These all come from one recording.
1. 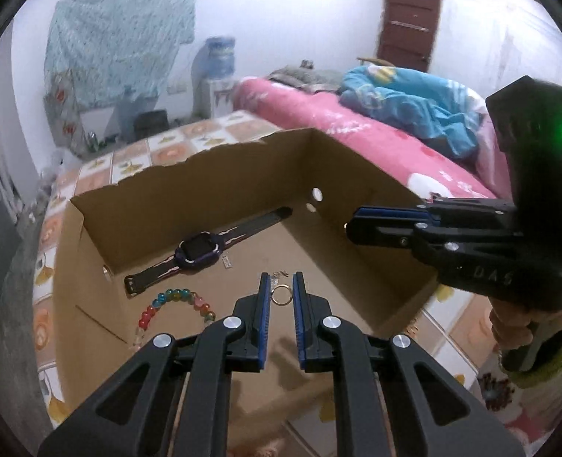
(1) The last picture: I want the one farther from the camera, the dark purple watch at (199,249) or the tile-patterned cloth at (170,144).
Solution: tile-patterned cloth
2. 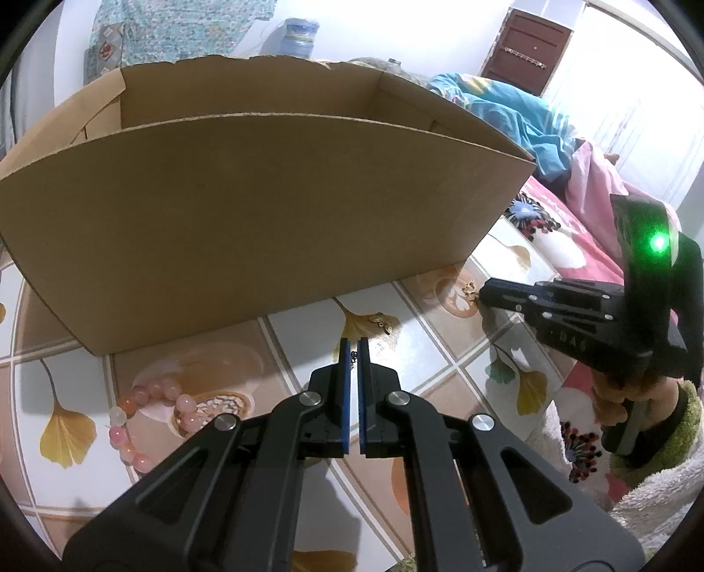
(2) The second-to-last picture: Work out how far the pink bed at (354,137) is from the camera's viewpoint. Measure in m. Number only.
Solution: 0.454
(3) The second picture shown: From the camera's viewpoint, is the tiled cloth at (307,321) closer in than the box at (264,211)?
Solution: No.
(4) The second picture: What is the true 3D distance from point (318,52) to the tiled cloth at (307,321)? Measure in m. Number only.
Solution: 2.143
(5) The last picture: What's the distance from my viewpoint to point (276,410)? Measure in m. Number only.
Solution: 0.071
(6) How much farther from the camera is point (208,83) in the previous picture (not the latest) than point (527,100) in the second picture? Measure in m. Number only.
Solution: 0.942
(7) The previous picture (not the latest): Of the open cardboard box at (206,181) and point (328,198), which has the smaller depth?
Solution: open cardboard box at (206,181)
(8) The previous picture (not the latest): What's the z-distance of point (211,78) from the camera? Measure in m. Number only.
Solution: 1.503
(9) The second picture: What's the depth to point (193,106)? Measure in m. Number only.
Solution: 0.187
